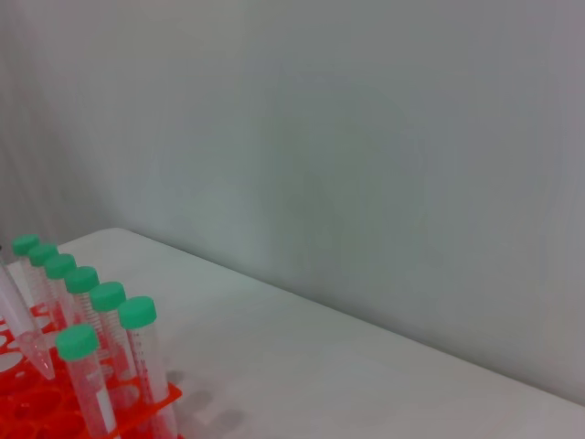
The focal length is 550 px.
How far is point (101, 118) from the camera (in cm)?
73.3
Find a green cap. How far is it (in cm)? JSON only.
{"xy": [137, 313], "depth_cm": 31.9}
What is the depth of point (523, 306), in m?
0.418
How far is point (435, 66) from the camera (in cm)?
39.5
